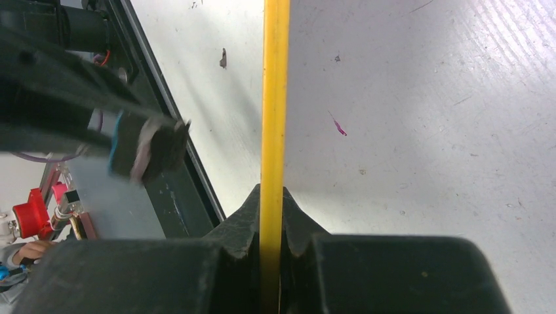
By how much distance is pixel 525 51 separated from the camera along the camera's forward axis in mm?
158

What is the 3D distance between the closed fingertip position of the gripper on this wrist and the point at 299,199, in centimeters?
13.5

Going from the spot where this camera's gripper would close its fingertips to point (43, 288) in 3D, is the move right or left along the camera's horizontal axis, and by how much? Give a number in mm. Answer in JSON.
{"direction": "left", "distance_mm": 22}

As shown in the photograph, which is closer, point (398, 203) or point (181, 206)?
point (398, 203)

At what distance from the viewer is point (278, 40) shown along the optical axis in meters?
0.07

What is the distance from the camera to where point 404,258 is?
0.106 ft

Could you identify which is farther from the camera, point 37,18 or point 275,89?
point 37,18

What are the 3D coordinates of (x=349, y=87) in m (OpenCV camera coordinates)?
(0.059, -0.056, 0.227)

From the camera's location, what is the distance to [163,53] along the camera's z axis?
0.38 m

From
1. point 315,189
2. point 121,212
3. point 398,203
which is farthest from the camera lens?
point 121,212

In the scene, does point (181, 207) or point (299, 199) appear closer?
point (299, 199)

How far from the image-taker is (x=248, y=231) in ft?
0.28

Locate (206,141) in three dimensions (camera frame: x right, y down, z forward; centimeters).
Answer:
(-8.7, -1.9, 35.7)

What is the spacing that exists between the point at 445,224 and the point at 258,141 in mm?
183

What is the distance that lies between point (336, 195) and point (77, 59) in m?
0.22

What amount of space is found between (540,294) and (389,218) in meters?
0.10

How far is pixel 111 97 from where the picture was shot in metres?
0.17

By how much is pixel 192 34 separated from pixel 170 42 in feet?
0.16

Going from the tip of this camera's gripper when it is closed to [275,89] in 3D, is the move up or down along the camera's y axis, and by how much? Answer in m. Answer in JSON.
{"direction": "up", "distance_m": 0.036}

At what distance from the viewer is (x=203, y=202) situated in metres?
0.38

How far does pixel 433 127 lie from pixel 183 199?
33.4cm

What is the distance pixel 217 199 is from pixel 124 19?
31.1 cm

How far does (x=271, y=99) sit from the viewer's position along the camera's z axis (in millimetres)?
75

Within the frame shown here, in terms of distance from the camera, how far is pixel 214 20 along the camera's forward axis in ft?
1.02

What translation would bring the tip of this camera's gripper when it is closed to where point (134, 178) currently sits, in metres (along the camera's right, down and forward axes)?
(-0.072, -0.006, 0.001)

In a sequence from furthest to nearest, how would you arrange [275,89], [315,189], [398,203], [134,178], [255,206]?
[315,189]
[398,203]
[134,178]
[255,206]
[275,89]

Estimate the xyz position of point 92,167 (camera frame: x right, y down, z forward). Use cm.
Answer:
(-41.9, 2.4, 64.4)
